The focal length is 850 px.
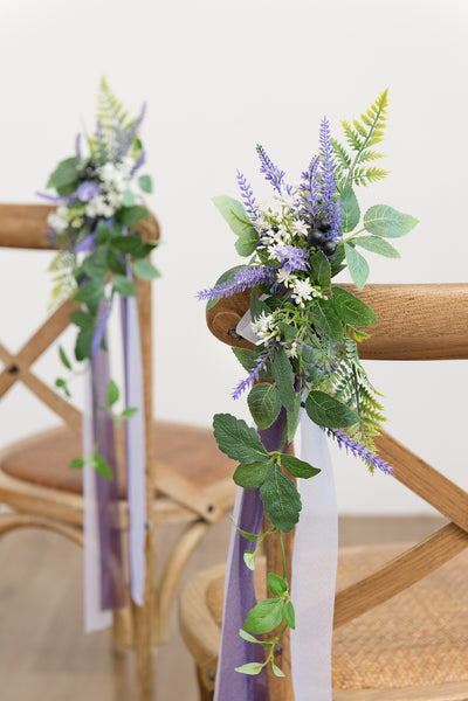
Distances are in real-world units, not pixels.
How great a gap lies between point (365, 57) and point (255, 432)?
8.59ft

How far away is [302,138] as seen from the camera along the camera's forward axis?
3100 millimetres

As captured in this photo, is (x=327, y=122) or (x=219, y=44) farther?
(x=219, y=44)

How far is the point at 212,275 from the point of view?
128 inches

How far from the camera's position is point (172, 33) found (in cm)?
301

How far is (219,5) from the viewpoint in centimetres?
298

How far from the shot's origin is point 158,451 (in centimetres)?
168

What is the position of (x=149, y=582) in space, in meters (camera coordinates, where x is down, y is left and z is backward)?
(0.42, 0.15, -1.55)

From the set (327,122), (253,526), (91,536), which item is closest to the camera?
(327,122)

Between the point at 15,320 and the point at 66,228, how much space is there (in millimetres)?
1872

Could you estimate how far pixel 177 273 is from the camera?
124 inches

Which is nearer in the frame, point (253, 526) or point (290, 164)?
point (253, 526)

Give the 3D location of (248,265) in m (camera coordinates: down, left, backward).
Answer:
(-0.07, -0.01, -0.67)

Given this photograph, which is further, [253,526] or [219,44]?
[219,44]

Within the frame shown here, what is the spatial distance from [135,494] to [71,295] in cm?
36

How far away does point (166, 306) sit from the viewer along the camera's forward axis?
3182 mm

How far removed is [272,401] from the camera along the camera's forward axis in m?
0.65

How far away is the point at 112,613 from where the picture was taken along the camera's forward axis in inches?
75.7

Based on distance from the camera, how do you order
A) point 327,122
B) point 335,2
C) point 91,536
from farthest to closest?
point 335,2 > point 91,536 > point 327,122

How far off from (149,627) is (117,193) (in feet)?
2.62

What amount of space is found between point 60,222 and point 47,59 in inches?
75.2

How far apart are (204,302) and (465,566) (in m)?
1.77

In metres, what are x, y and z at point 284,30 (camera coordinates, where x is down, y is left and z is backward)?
(-1.12, -0.18, -2.99)
